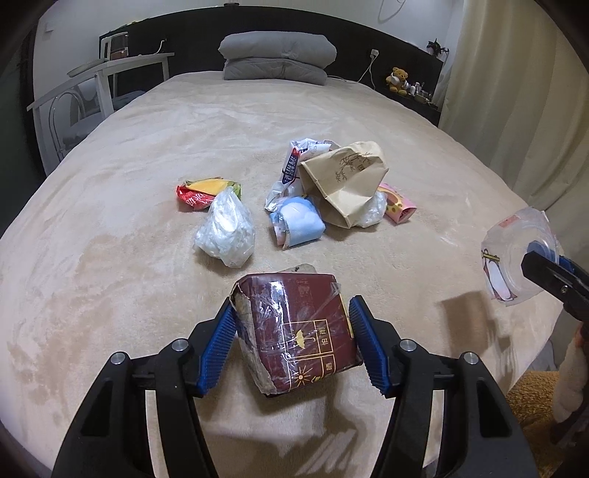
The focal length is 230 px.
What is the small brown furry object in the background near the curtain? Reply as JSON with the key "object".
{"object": "teddy bear"}
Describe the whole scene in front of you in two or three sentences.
A large bed with a beige cover fills most of the view, with grey pillows stacked at the far end against a dark headboard. Crumpled packaging, including a brown paper bag and clear plastic, is scattered over the bed, and a gripper with blue pads is at a dark red package in the foreground. On the right, another gripper holds a clear plastic container in front of a pale curtain, and there is a white desk at the left.
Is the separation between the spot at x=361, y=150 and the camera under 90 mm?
No.
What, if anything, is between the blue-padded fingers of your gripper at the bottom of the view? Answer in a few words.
A dark red box
